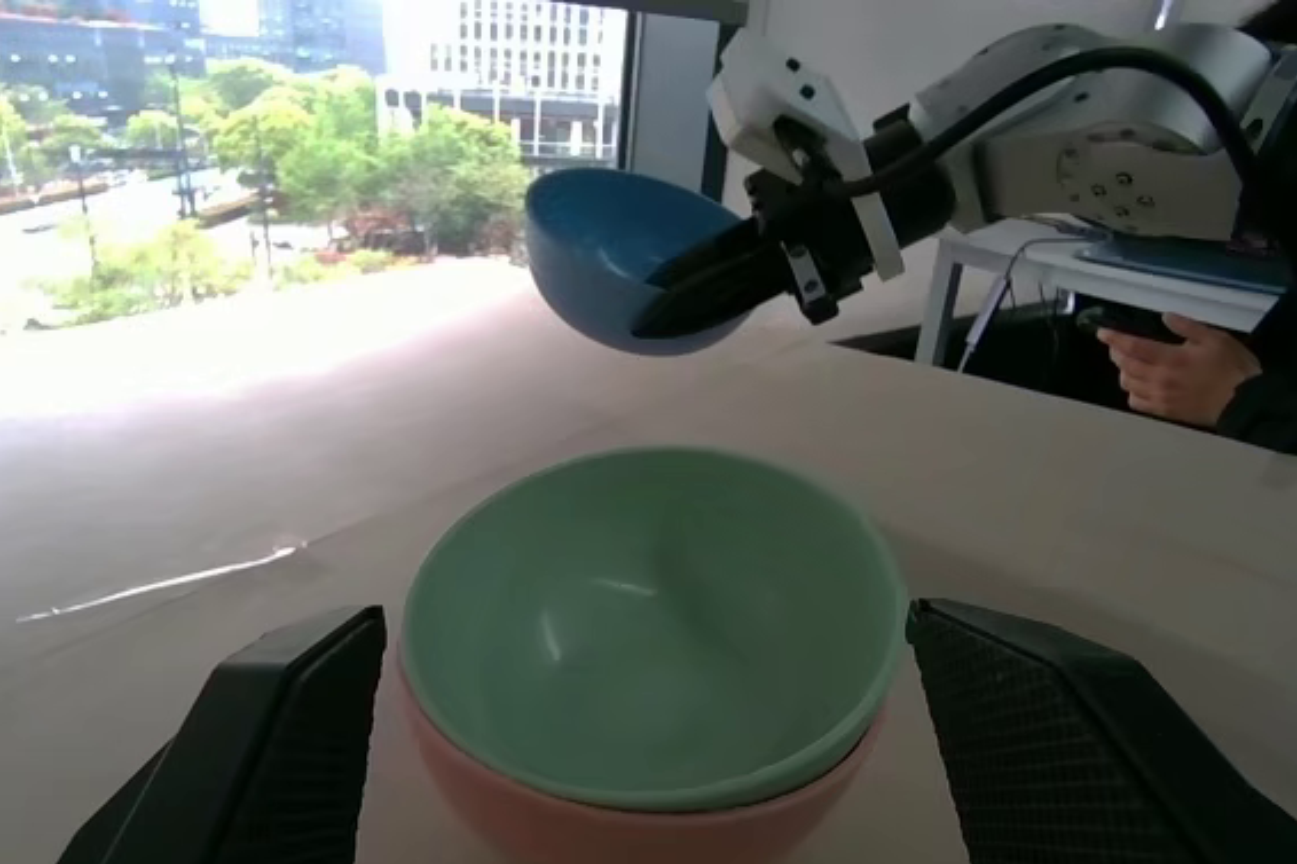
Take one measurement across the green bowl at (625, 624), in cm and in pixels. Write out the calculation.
Actual size ≈ 12.2 cm
Endpoints: (409, 602), (899, 654)
Size in the image = √((899 − 409)² + (654 − 602)²) = 493 px
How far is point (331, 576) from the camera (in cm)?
36.2
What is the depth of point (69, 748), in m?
0.27
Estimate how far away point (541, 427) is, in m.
0.51
